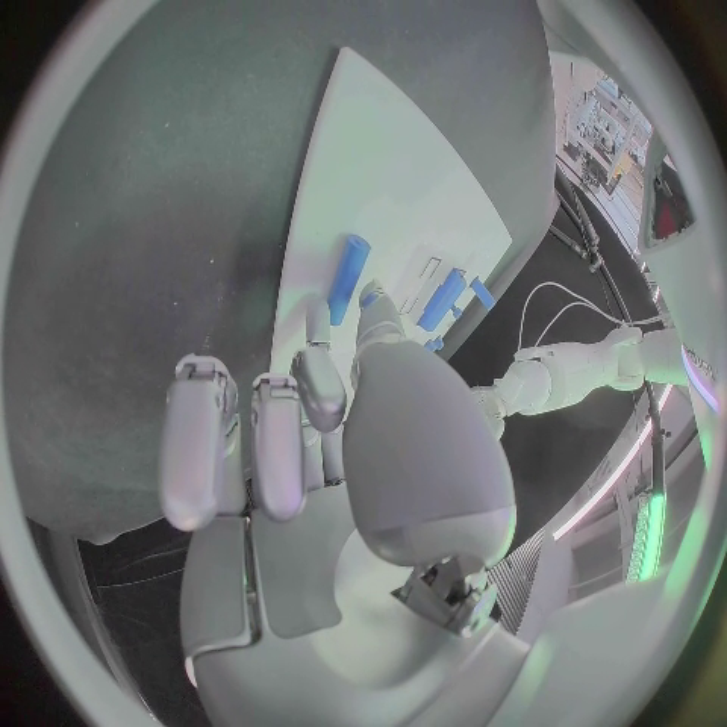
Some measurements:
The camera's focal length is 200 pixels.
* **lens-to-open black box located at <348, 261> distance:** not in view
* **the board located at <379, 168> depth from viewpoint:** 8.7 centimetres
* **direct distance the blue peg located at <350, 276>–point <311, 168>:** 5.1 centimetres
